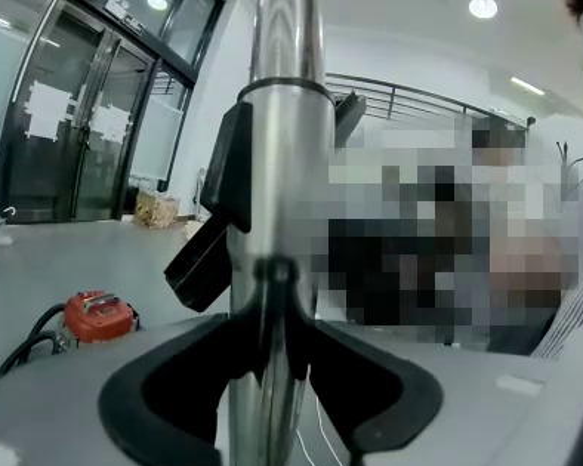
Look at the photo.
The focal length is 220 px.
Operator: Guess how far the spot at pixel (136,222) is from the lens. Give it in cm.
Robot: 296.1 cm
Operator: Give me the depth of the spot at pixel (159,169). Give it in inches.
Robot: 133.1 in
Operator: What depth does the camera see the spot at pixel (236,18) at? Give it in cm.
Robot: 329.1 cm
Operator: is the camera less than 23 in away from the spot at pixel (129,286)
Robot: No
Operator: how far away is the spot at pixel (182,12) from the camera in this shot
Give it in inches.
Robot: 98.5 in
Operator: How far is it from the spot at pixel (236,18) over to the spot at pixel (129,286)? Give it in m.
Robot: 5.188 m
